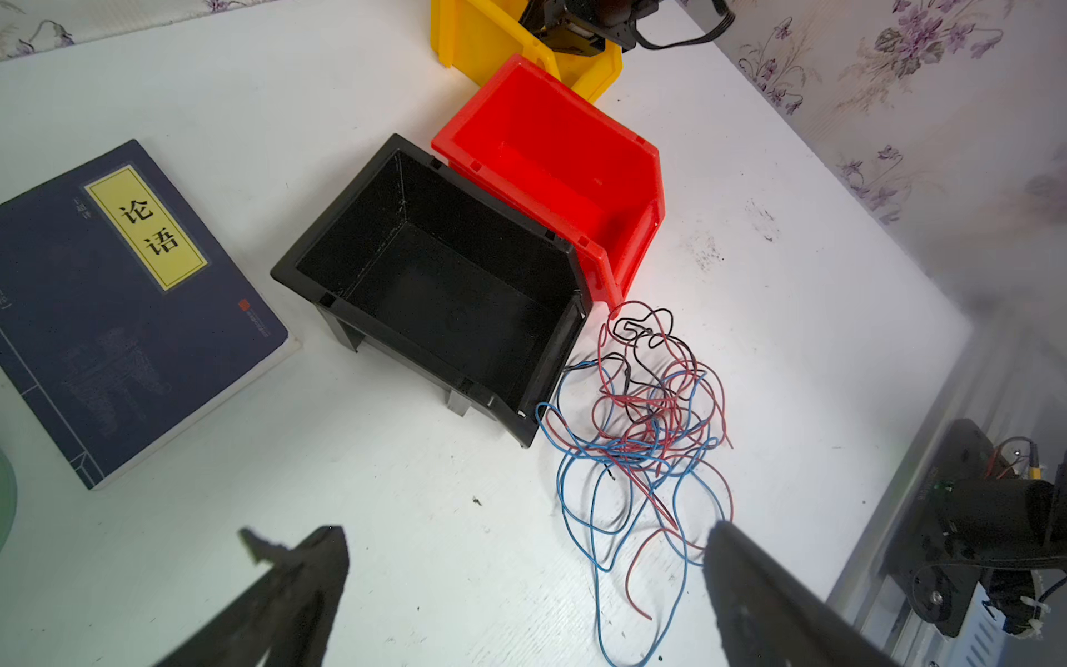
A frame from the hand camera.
- Horizontal position check: is the black plastic bin seen at (431, 269) right or left of the dark blue book in the image?
- right
- in the photo, does the red plastic bin seen at (531, 142) have to go down or up to get to the black plastic bin seen at (431, 269)?
- down
- Is the black plastic bin seen at (431, 269) too wide to fit in the gripper, which opens to 6 cm? Answer yes or no.
- yes
- So in this shot, is the red plastic bin seen at (531, 142) right or left of the dark blue book?
- right
- Relative to the camera, is the dark blue book closer or farther than the red plastic bin seen at (531, 142)?
- closer
- What vertical direction in the picture is the dark blue book from the red plastic bin seen at (531, 142), up or down?
- down
